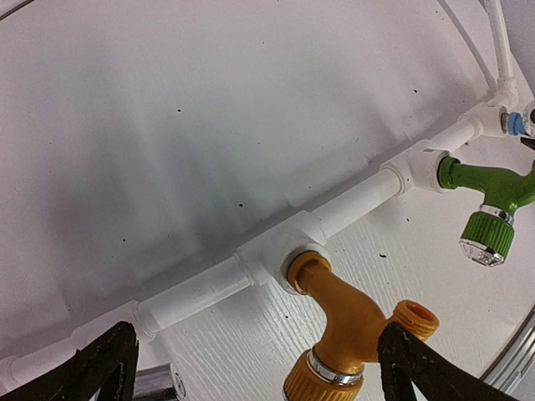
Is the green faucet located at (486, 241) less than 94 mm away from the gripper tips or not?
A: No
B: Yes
A

